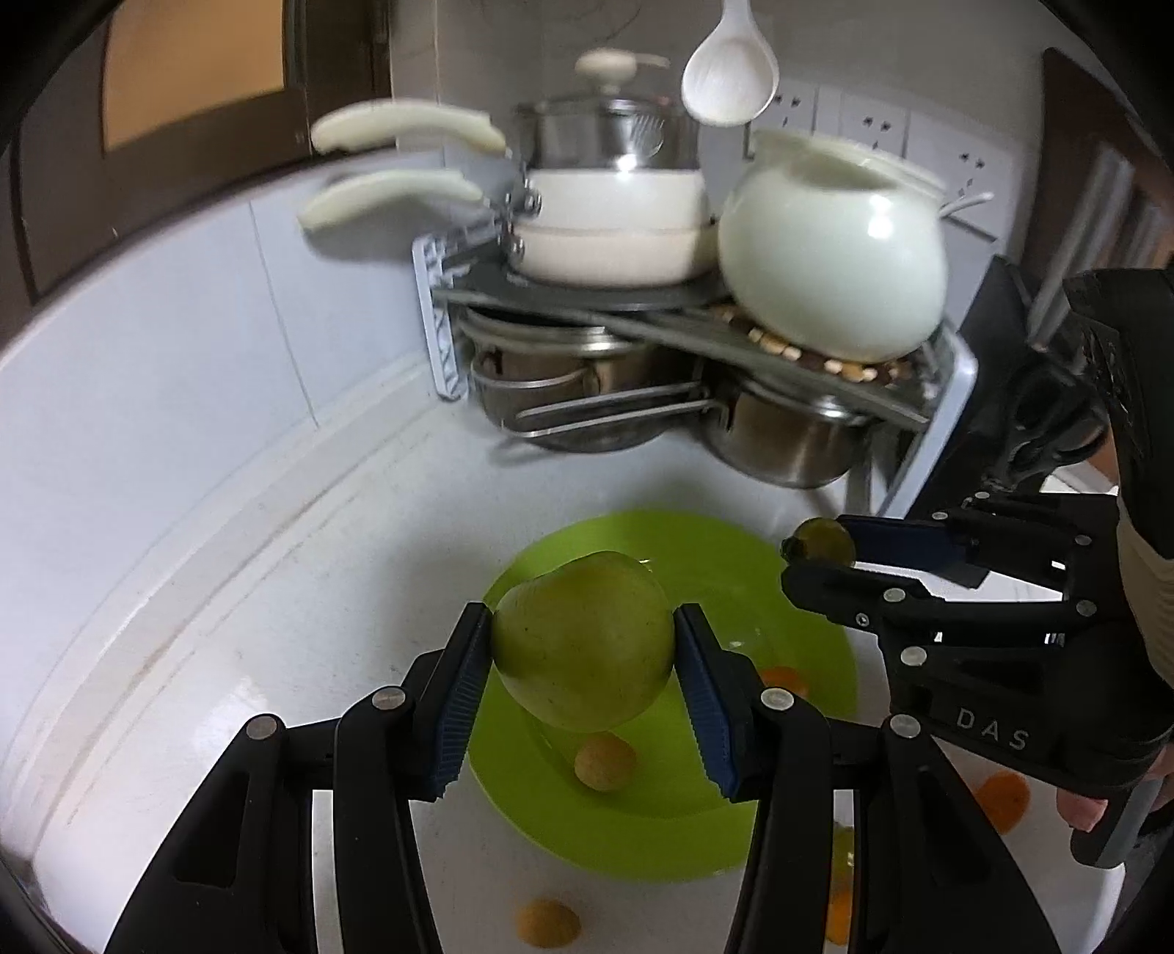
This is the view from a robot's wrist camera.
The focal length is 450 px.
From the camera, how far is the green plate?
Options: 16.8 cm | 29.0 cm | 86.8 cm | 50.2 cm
16.8 cm
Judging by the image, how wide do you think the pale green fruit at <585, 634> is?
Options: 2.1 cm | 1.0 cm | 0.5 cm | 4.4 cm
4.4 cm
